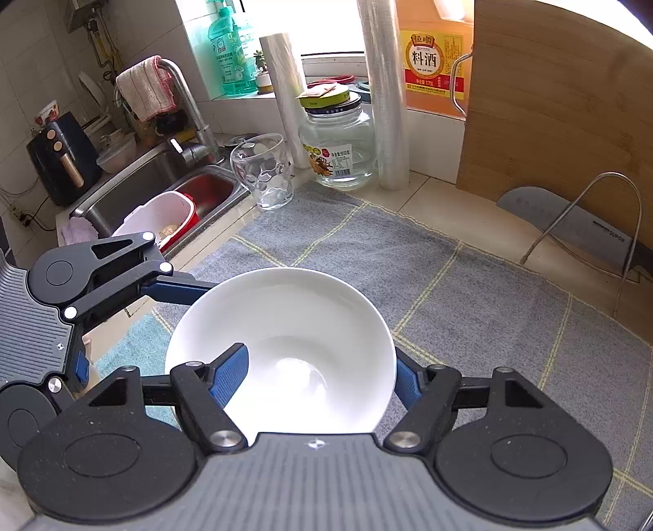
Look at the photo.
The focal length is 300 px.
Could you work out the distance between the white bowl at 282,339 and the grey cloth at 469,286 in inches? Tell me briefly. About 8.8in apart.
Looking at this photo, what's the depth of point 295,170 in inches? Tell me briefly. Close to 20.7in.
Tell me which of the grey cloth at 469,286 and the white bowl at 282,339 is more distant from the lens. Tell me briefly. My answer is the grey cloth.
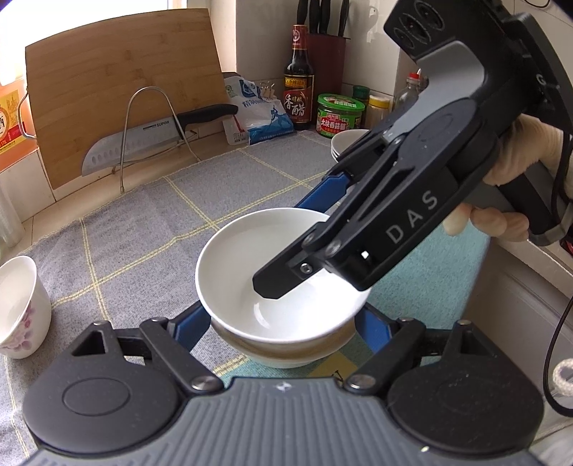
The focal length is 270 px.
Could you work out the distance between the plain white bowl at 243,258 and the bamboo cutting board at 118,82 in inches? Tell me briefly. About 14.9in apart.
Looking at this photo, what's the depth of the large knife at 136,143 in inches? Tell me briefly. Close to 14.3in.
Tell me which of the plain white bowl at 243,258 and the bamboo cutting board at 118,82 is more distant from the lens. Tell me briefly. My answer is the bamboo cutting board.
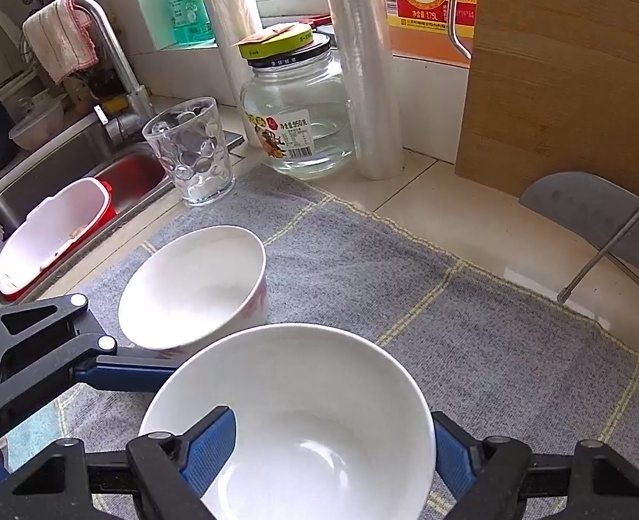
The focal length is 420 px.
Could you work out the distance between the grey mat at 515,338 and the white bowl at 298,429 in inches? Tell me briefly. About 6.6in apart.
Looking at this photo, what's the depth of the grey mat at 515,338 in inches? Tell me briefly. Close to 9.8in.
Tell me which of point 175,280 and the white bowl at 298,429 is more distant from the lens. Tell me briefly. My answer is point 175,280.
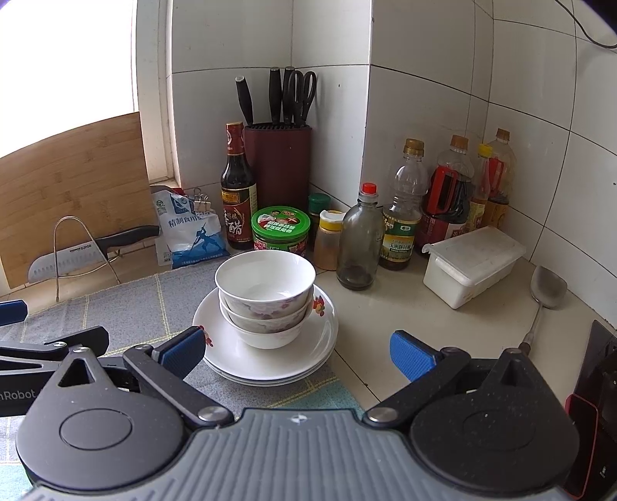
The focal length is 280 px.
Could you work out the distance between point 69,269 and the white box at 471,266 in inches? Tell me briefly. About 27.2in apart.
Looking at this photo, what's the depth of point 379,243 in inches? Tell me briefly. Close to 16.5in.
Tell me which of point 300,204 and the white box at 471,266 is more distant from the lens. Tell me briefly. My answer is point 300,204.
